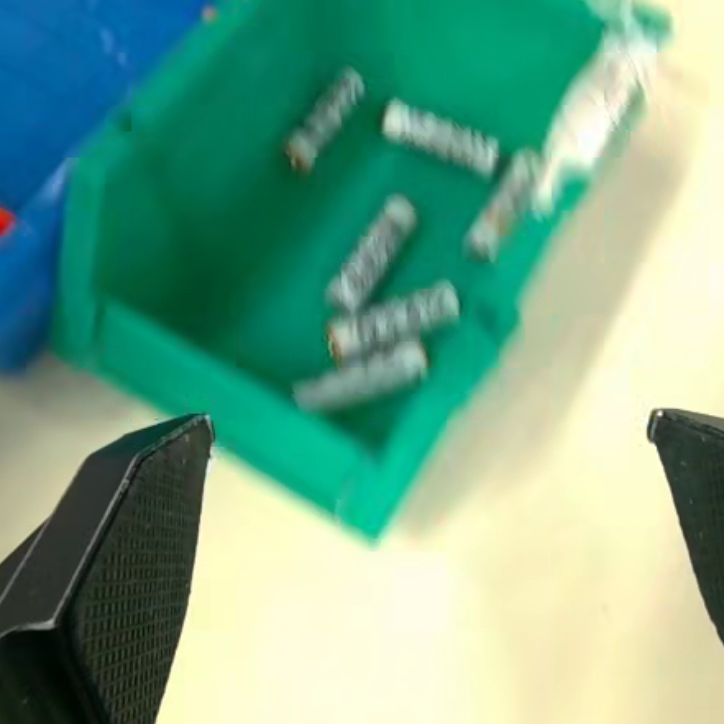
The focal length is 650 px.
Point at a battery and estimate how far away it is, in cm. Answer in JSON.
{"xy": [412, 127], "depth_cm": 27.5}
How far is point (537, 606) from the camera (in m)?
0.213
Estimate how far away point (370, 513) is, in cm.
18.0
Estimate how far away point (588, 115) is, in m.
0.211
